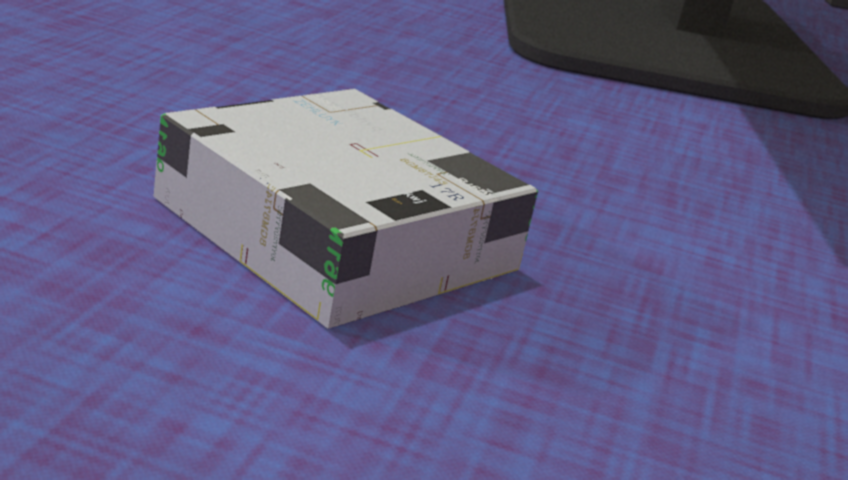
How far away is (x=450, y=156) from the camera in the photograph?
0.338 metres

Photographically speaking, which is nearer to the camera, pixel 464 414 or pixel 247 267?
pixel 464 414

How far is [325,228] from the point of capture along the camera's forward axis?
0.931 ft

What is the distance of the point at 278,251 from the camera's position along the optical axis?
30.0 cm

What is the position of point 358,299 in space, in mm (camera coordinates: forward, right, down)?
(294, -17, 15)

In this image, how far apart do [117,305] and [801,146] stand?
327mm

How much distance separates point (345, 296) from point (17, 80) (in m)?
0.181

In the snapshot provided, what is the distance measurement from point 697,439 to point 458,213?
8.4 cm

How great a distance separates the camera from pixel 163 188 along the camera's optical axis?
0.334m

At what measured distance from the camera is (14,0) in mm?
482

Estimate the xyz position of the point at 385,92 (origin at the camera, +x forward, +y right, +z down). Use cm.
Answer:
(46.3, -1.5, -5.9)

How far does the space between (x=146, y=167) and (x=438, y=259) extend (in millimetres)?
106

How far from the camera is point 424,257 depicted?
0.305 metres

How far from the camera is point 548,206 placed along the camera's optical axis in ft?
1.276

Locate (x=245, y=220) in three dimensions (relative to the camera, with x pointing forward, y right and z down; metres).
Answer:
(0.308, -0.048, -0.005)

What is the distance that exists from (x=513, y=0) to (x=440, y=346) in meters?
0.344

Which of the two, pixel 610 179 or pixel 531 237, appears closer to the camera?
pixel 531 237

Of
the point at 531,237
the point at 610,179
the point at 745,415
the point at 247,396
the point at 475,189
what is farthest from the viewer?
the point at 610,179

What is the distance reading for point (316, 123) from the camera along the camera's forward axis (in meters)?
0.343

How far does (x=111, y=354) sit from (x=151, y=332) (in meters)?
0.014

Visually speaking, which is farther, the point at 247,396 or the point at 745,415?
the point at 745,415

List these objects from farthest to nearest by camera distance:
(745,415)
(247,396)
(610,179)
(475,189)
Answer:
(610,179) > (475,189) > (745,415) > (247,396)

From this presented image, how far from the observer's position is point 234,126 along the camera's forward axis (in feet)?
1.078
